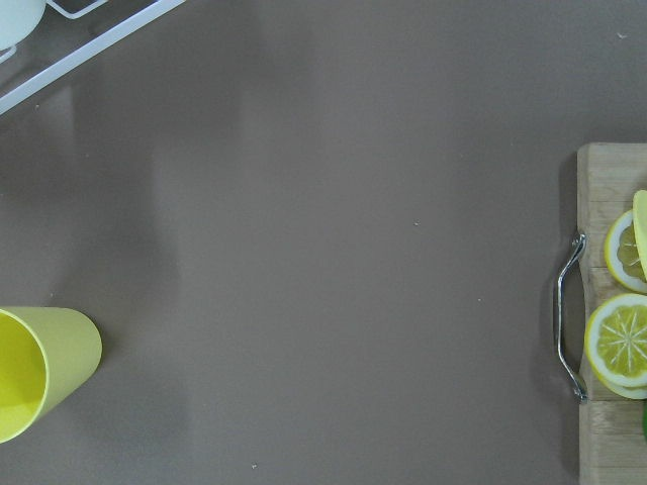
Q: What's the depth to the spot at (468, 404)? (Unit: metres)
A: 0.330 metres
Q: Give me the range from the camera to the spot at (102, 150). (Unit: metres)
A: 0.340 metres
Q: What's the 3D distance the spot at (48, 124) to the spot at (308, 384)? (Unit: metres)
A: 0.266 metres
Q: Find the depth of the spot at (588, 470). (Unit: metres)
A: 0.315 metres
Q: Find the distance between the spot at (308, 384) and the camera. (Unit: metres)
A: 0.332 metres
